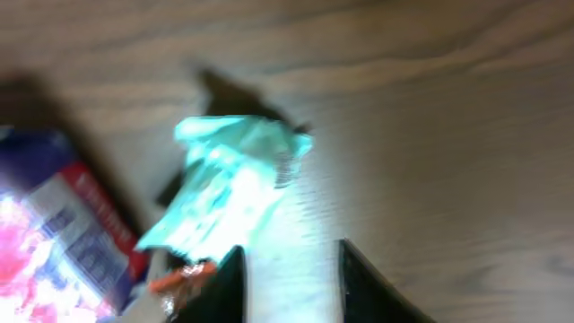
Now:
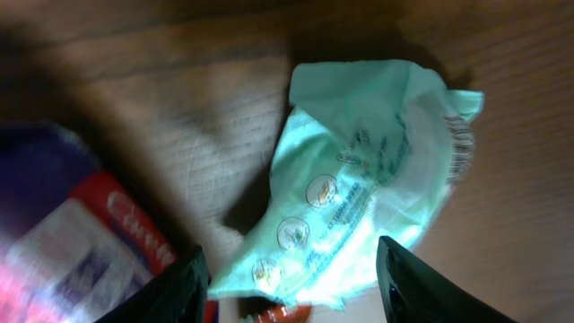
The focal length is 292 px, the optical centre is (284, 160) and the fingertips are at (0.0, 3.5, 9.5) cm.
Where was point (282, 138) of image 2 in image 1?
[188, 154]
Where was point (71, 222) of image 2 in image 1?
[56, 188]
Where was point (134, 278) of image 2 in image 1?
[90, 227]
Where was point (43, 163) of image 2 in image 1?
[43, 154]
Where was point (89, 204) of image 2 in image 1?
[68, 179]
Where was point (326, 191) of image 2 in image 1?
[209, 186]
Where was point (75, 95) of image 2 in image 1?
[66, 115]
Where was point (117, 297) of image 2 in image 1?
[78, 234]
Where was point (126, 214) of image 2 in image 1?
[91, 189]
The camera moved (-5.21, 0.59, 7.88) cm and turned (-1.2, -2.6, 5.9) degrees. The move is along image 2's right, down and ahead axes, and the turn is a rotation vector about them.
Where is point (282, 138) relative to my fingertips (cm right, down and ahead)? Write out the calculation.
In image 1: (188, 154)
Lens distortion: small
With the camera's turn undone = (188, 154) rotated by (1.2, 2.6, -5.9) degrees = (202, 157)
Parallax in x = 202 - 282 = -80 px
Pixels from centre = 202 - 284 = -82 px
Depth = (focal length × move right - pixels from centre × move ahead) / parallax = (292 × (-5.21) - (-82) × 7.88) / (-80) = (-1521.32 - (-646.16)) / (-80) = -875.16 / (-80) = 10.9 cm
Right of the camera = (x - centre x) × depth / focal length = (282 - 284) × 10.9 / 292 = -0.1 cm
Down from the camera = (y - centre y) × depth / focal length = (138 - 160) × 10.9 / 292 = -0.8 cm
From the fingertips = (right, down, depth) - fingertips = (-0.1, -0.8, 10.9) - (0.0, 3.5, 9.5) = (-0.1, -4.3, 1.4) cm
If I closed now, would that point be between the fingertips? no
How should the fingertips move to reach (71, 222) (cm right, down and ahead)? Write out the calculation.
In image 1: (56, 188)
Lens distortion: small
With the camera's turn undone = (56, 188) rotated by (1.2, 2.6, -5.9) degrees = (81, 203)
Parallax in y = 203 - 222 = -19 px
Pixels from centre = 203 - 160 = 43 px
Depth = (focal length × move down - pixels from centre × move ahead) / parallax = (292 × 0.59 - 43 × 7.88) / (-19) = (172.28 - 338.84) / (-19) = -166.56 / (-19) = 8.8 cm
Right of the camera = (x - centre x) × depth / focal length = (71 - 284) × 8.8 / 292 = -6.4 cm
Down from the camera = (y - centre y) × depth / focal length = (222 - 160) × 8.8 / 292 = 1.9 cm
From the fingertips = (right, down, depth) - fingertips = (-6.4, 1.9, 8.8) - (0.0, 3.5, 9.5) = (-6.4, -1.6, -0.7) cm
If I closed now, would that point be between the fingertips? no
